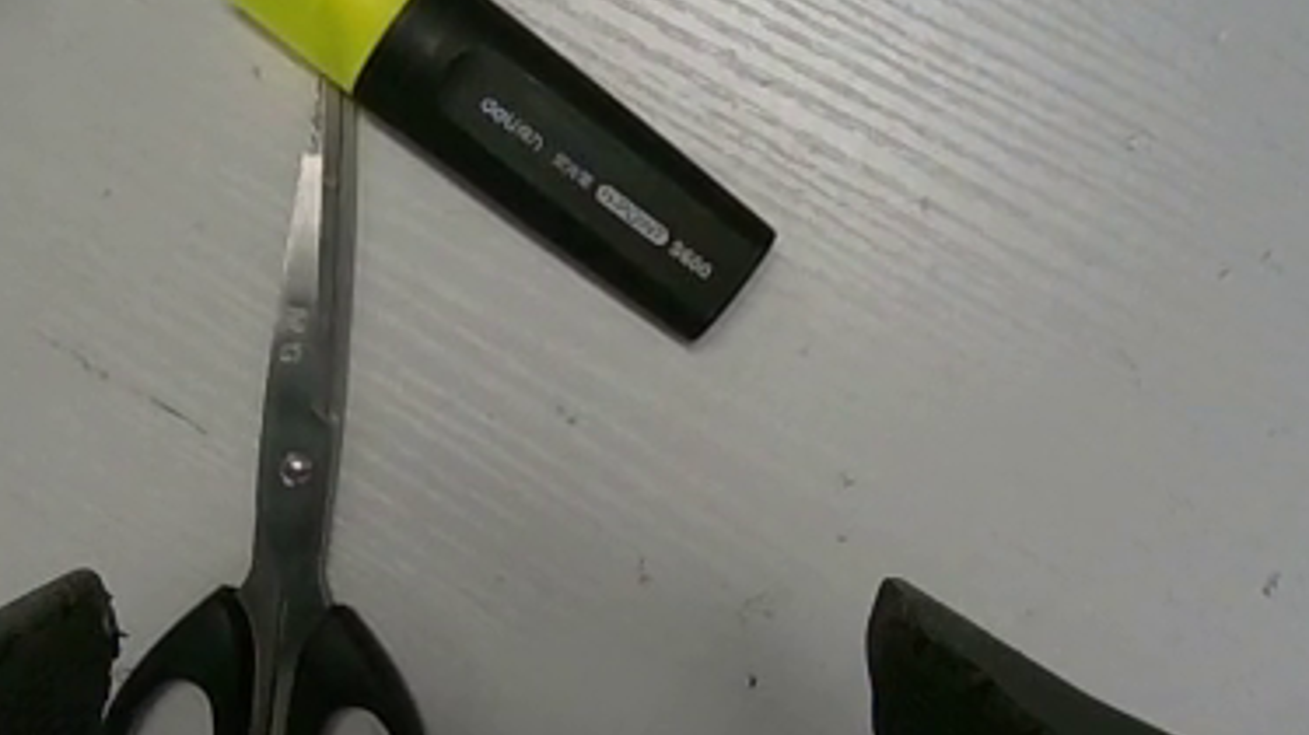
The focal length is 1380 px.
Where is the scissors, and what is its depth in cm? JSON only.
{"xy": [274, 652], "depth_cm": 25.4}
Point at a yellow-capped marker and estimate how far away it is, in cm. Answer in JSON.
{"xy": [390, 22], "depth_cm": 22.8}
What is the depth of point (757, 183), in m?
0.239
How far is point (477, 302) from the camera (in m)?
0.246
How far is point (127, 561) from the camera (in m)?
0.258
